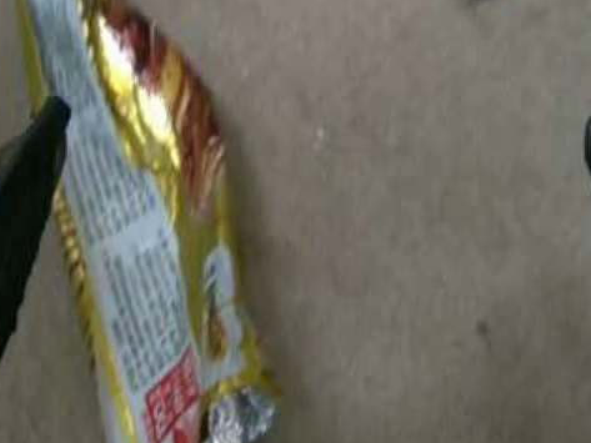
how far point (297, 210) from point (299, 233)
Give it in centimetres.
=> In the real scene, point (297, 210) and point (299, 233) are separated by 0.6 centimetres, point to point.
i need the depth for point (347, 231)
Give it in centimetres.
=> In camera coordinates, point (347, 231) has a depth of 20.4 centimetres.
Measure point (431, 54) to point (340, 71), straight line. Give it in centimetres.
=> The distance separating point (431, 54) and point (340, 71) is roughly 3.2 centimetres.
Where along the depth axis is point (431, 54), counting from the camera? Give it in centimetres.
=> The depth of point (431, 54) is 20.8 centimetres.
